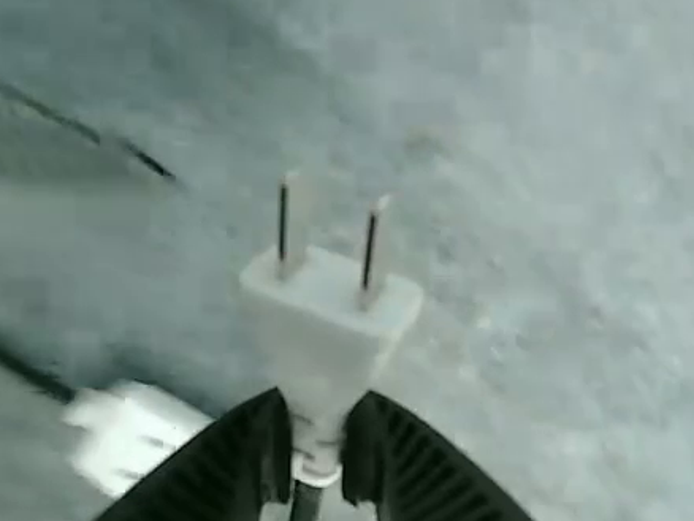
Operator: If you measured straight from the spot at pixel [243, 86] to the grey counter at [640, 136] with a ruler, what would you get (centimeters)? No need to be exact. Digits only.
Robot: 13
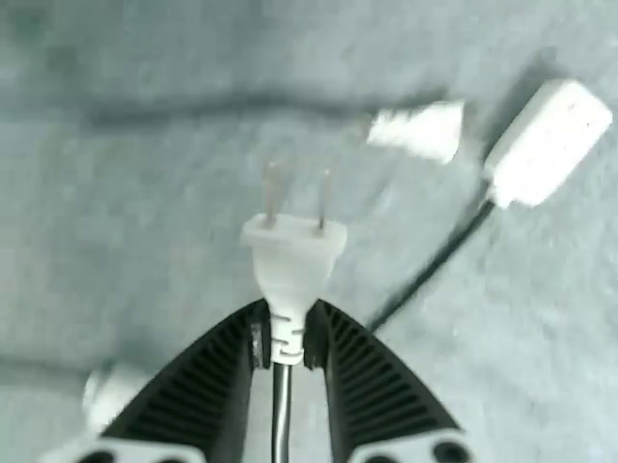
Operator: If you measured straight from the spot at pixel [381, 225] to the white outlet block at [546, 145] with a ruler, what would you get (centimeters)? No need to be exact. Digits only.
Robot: 8
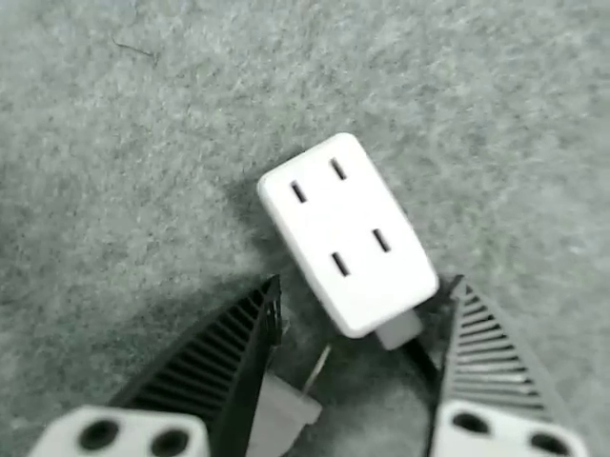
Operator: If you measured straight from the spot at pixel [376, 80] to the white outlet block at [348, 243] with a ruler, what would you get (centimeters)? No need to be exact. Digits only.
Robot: 6
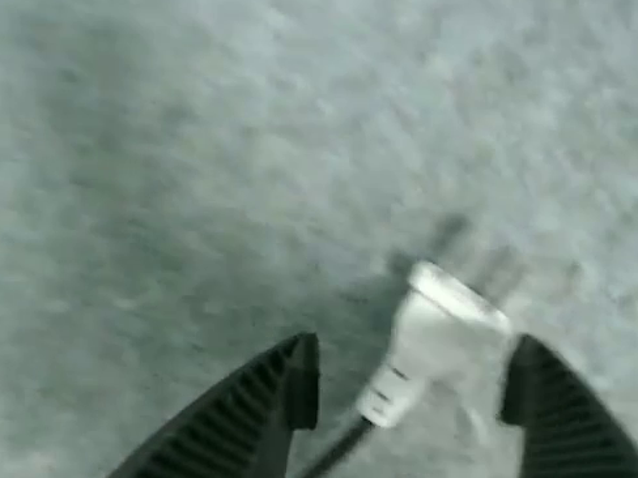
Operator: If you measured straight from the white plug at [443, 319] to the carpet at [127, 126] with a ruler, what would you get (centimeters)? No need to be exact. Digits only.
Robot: 10
